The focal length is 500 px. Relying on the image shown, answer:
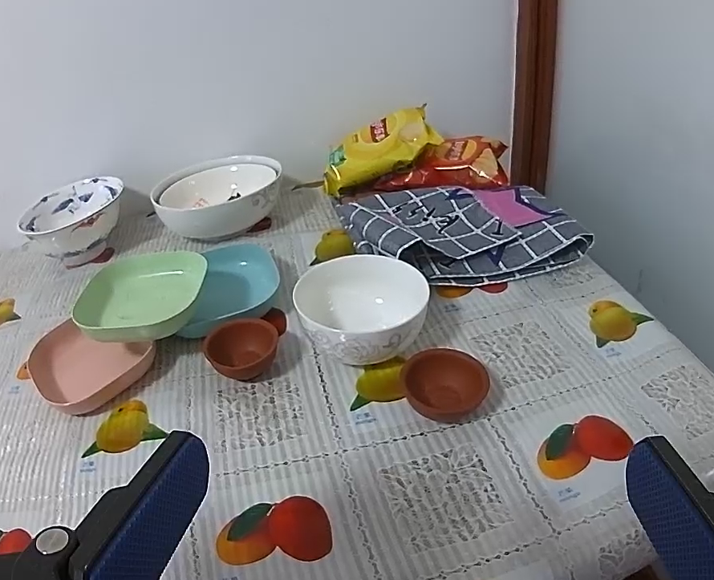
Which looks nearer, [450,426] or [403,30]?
[450,426]

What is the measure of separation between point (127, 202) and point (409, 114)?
478 millimetres

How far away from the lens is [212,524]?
0.320 m

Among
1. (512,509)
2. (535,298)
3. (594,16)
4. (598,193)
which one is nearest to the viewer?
(512,509)

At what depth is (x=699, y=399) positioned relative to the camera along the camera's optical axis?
0.361 meters

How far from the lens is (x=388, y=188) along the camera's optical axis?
726mm

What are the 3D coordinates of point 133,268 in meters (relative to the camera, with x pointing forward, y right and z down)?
(0.522, -0.255, -0.025)

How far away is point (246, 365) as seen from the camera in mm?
452

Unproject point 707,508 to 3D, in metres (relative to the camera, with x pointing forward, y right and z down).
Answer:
(0.069, 0.064, 0.041)

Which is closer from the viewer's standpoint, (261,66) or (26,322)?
(26,322)

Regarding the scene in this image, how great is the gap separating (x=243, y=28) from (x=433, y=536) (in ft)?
2.311

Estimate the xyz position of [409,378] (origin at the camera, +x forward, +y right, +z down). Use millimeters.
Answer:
(394, 42, 71)

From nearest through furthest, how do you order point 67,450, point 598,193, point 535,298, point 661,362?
point 67,450 → point 661,362 → point 535,298 → point 598,193

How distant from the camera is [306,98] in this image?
746 mm

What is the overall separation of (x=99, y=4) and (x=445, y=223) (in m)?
0.614

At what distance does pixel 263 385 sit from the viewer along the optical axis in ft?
1.434

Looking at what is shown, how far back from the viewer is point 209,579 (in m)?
0.284

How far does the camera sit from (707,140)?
1.500 feet

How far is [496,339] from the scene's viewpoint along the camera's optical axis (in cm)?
45.8

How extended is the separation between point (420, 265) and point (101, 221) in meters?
0.440

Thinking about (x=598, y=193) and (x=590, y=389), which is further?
(x=598, y=193)

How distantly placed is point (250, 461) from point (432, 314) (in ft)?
0.774

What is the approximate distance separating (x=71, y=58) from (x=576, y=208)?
2.827 ft
